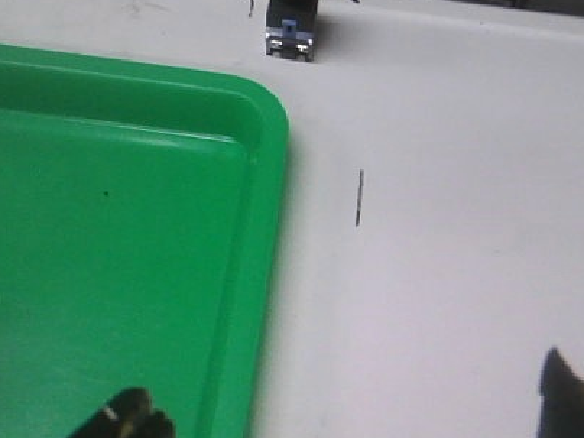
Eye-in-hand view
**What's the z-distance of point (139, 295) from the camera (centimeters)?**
It's 36.1 cm away.

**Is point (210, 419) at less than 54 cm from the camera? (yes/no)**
yes

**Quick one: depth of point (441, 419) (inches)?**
Around 13.2 in.

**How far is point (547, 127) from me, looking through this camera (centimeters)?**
Close to 43.4 cm.

